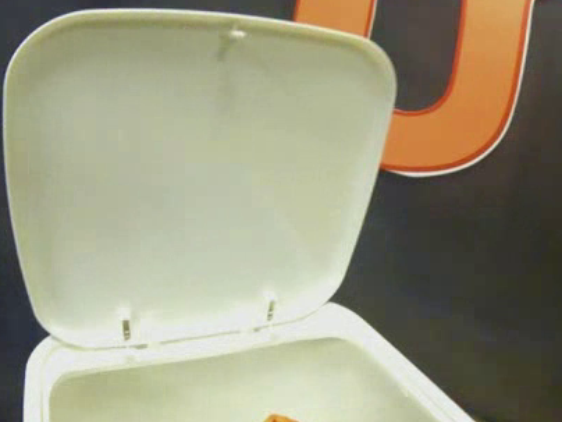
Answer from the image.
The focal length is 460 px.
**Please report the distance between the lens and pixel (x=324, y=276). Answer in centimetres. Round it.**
28 cm

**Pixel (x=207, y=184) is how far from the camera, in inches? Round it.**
9 in

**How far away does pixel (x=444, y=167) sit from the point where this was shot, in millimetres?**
445 mm

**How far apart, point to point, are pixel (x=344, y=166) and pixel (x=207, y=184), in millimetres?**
81 mm

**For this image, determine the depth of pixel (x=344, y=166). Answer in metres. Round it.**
0.25 m

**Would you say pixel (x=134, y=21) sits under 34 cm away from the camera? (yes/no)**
yes

